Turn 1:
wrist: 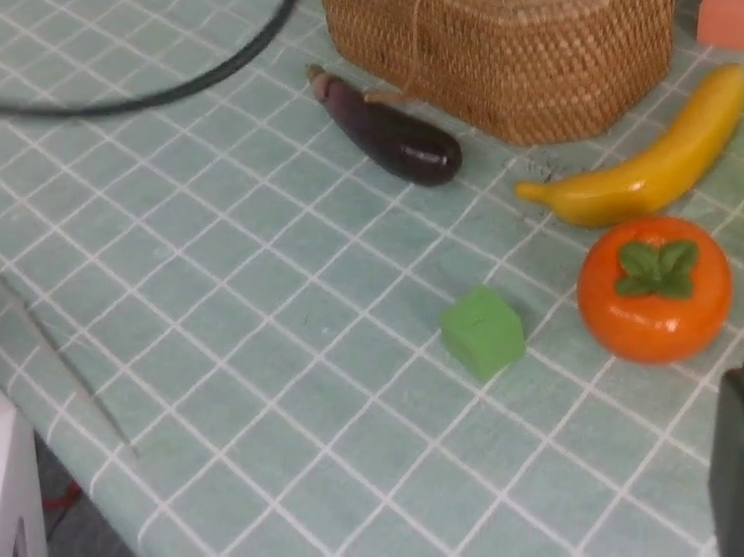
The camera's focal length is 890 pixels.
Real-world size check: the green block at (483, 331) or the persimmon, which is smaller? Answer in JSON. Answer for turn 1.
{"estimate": "green block"}

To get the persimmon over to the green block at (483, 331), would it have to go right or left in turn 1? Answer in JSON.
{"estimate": "left"}

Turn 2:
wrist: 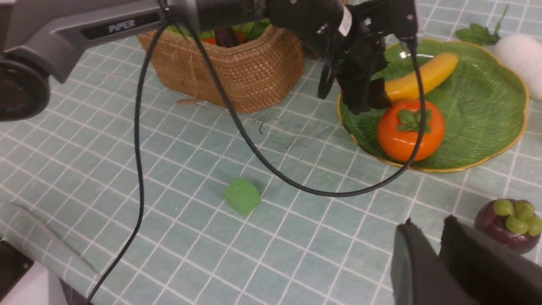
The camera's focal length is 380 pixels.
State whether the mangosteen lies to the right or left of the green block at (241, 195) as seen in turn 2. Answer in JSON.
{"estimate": "right"}

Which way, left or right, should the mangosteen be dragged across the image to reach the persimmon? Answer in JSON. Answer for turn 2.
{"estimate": "left"}

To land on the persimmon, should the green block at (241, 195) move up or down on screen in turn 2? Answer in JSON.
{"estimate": "up"}

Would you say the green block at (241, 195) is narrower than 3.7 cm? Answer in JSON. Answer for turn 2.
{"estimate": false}

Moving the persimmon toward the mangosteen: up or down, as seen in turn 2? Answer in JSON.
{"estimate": "down"}

